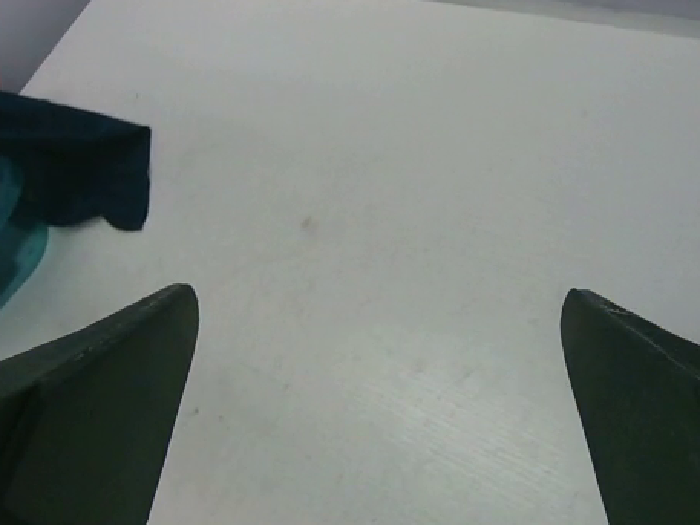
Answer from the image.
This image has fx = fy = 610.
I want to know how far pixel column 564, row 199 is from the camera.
Its depth is about 43.6 cm.
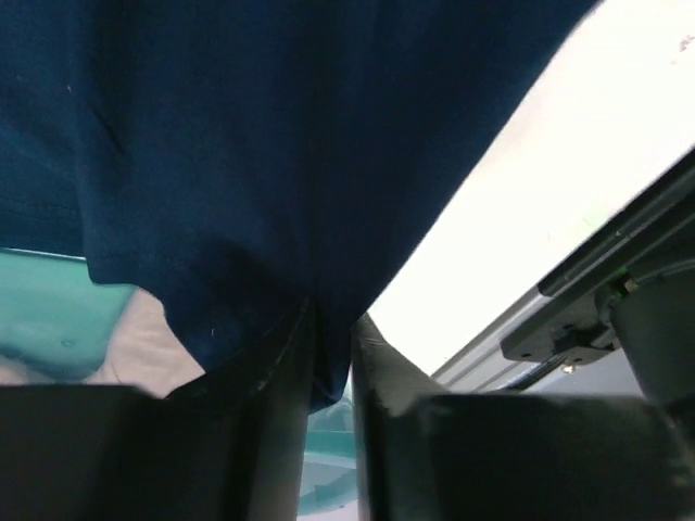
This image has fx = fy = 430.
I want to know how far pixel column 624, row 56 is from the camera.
Its depth is about 12.2 cm.
